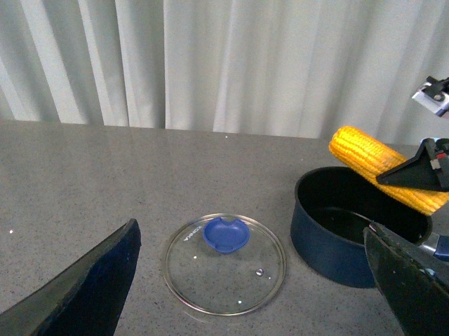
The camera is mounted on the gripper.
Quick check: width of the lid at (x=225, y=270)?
I'd estimate 16.7 cm.
